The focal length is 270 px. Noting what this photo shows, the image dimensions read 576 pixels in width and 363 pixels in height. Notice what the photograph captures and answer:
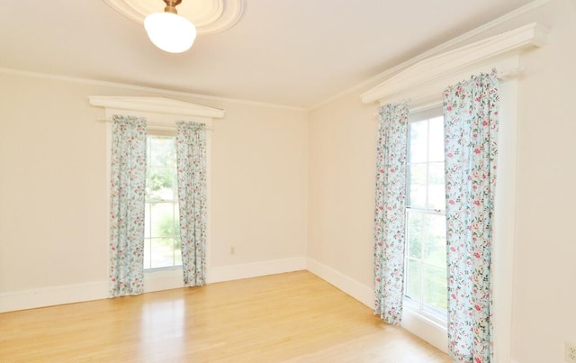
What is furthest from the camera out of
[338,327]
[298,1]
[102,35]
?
[338,327]

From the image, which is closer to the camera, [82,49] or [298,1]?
[298,1]

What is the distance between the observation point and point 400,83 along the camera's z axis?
2.45m

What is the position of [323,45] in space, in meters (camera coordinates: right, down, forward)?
(0.30, -1.14, 2.25)

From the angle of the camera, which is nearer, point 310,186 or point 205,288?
point 205,288

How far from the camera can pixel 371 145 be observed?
3.01 metres

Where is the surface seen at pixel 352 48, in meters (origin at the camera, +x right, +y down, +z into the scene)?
(0.56, -1.15, 2.30)

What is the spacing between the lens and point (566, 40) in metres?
1.57

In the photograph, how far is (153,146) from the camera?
139 inches

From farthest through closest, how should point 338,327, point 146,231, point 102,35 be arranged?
point 146,231, point 338,327, point 102,35

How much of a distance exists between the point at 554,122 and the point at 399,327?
2098 mm

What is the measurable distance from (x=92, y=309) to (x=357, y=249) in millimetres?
3044

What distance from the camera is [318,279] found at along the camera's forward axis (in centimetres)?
386

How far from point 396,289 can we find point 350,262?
32.4 inches

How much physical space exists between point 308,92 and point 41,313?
390cm

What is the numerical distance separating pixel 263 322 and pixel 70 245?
240 cm

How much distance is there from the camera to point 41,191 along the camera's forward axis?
298 centimetres

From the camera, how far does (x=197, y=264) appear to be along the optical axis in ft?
11.7

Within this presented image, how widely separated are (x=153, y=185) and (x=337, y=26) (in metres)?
2.91

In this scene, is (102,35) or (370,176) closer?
(102,35)

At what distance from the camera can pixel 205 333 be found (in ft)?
8.08

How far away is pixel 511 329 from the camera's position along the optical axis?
1798 millimetres

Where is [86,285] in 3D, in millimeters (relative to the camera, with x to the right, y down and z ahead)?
(-2364, 1216, 3139)
